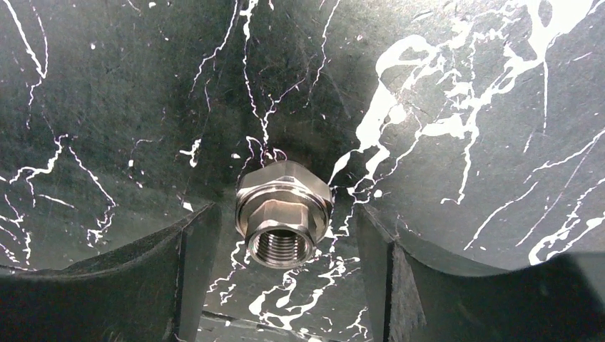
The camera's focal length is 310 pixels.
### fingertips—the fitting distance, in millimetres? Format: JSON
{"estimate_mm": 33}

